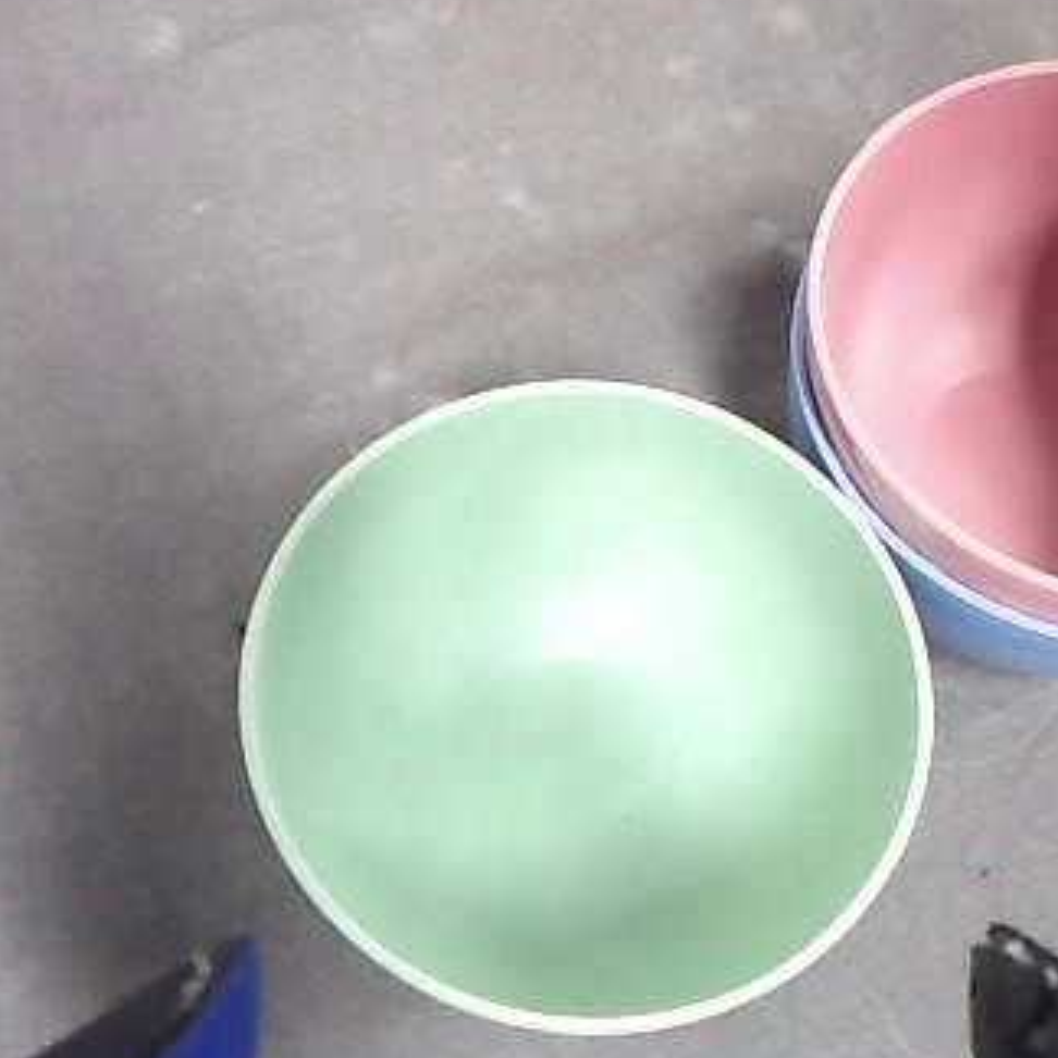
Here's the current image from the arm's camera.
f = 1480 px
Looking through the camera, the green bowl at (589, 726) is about 0.392 metres away.
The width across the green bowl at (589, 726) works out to 0.148 metres.
